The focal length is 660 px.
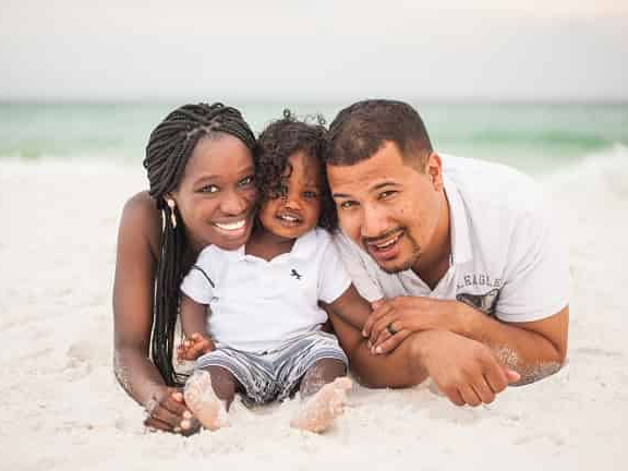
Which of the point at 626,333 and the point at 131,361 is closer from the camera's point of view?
the point at 131,361

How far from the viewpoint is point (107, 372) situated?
3.40m

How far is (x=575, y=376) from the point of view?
3179mm

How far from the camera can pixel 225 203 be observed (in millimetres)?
3050

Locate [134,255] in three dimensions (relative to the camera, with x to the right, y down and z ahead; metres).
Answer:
(-0.88, 0.10, 3.25)

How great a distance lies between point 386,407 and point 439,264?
2.80 ft

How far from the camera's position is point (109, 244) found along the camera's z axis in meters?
6.20

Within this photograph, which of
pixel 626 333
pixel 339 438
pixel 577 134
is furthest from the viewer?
pixel 577 134

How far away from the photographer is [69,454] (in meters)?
2.47

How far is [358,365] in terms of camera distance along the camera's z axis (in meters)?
3.26

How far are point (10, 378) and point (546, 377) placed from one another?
2.65 metres

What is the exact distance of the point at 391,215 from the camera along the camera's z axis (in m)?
2.96

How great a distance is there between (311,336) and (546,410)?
1118 millimetres

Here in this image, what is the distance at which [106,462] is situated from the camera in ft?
7.79

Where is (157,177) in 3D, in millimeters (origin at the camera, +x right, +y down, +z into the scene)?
(-764, -285, 3224)

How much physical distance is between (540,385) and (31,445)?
2.20m

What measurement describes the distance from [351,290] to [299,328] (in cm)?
32

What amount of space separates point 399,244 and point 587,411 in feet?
3.47

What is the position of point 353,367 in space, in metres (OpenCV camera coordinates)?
(0.20, 0.66, 3.30)

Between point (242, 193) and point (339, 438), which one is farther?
point (242, 193)

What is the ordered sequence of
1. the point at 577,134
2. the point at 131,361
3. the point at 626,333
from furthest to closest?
the point at 577,134 → the point at 626,333 → the point at 131,361

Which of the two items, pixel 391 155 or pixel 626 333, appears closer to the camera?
pixel 391 155

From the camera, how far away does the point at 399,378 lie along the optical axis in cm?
311
